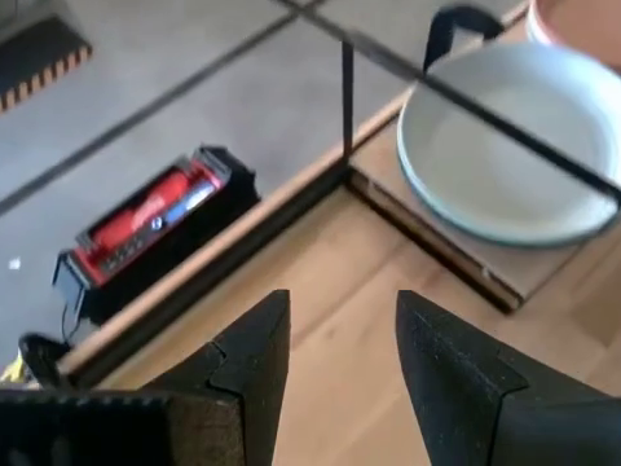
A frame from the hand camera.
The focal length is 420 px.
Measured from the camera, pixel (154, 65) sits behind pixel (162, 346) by 5.3ft.
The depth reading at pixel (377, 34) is 6.4ft.
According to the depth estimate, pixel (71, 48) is 7.1ft from the camera.
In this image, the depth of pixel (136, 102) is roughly 6.2ft.
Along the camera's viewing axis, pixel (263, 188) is 5.1ft out.
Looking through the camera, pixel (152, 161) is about 5.6ft away.
